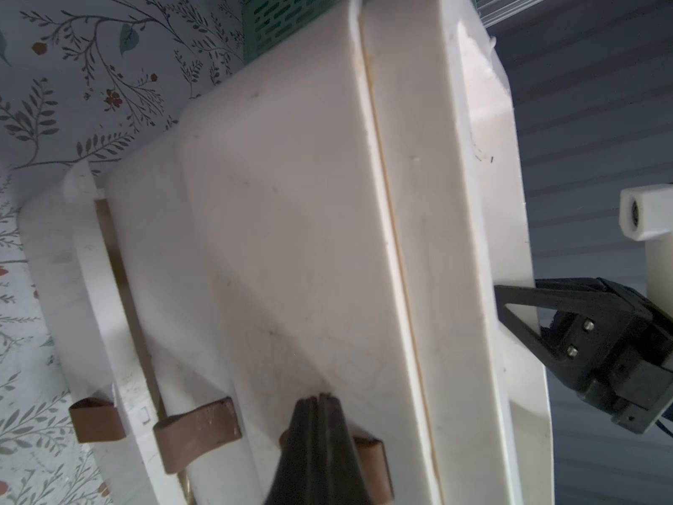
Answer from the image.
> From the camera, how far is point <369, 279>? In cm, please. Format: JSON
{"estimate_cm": 8.4}
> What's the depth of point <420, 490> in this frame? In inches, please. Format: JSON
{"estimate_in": 3.6}
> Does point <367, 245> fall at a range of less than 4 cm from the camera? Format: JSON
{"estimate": false}
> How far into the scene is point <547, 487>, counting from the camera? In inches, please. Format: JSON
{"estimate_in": 8.0}
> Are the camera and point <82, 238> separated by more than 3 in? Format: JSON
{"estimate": true}
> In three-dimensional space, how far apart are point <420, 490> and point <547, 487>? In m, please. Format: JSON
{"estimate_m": 0.179}
